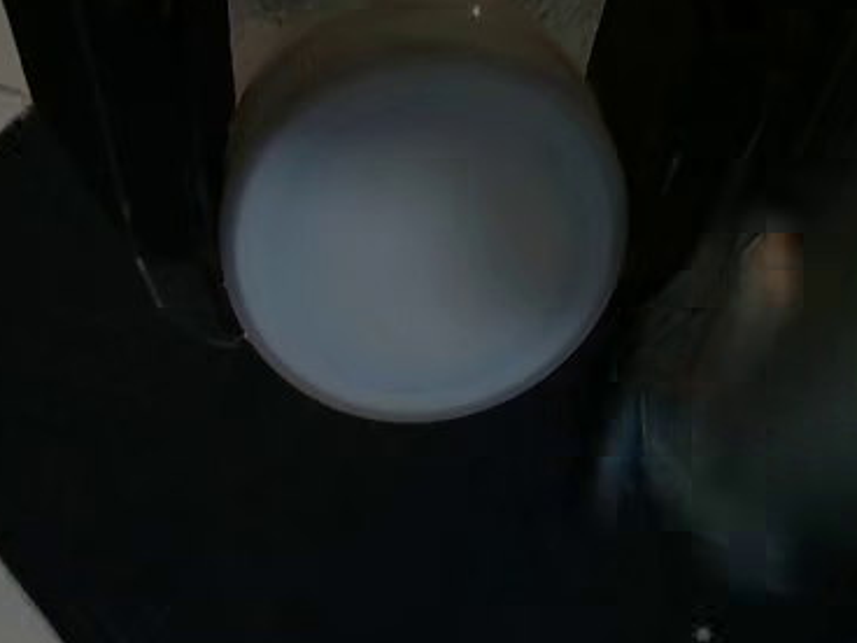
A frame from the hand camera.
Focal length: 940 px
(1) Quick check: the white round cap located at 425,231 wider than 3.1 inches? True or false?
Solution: False
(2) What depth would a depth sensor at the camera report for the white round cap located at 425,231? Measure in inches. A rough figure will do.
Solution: The camera is 3 inches from the white round cap located at 425,231.
